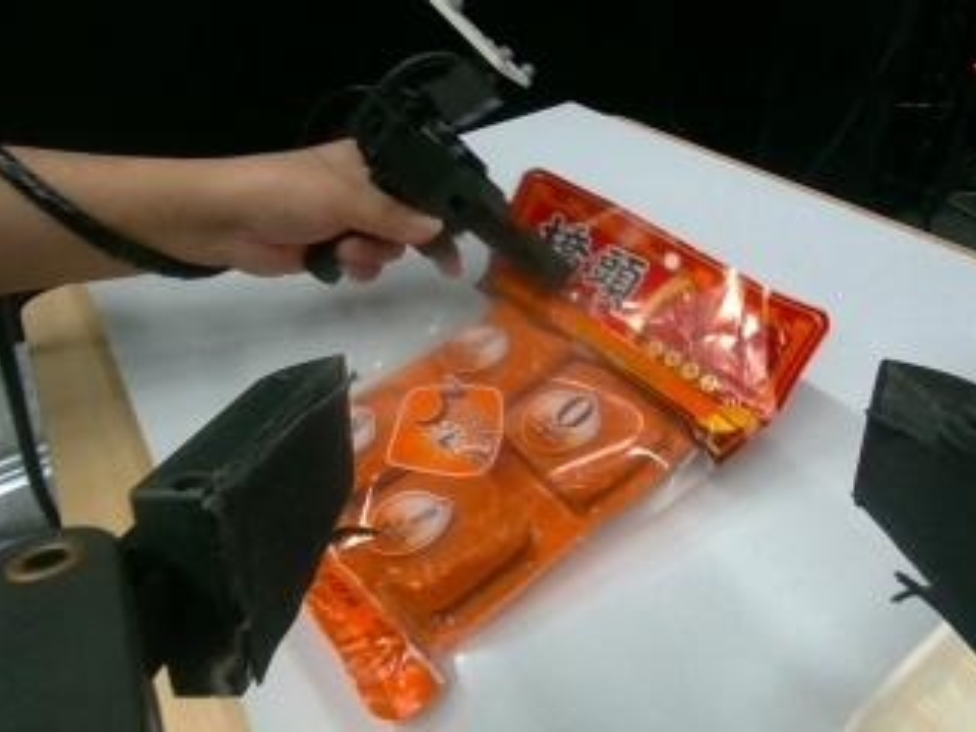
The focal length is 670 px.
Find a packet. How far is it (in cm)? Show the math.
Location: (608, 382)
Edges: (355, 675), (688, 247)
Span in pixels = sqrt((688 - 355)^2 + (675 - 247)^2) = 542 px
Actual span: about 23.9 cm
Depth = focal length * actual span / span in pixels = 670 * 23.9 / 542 = 29.5 cm
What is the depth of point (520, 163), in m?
0.604
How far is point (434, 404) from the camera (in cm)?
32.5
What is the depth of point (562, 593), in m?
0.268
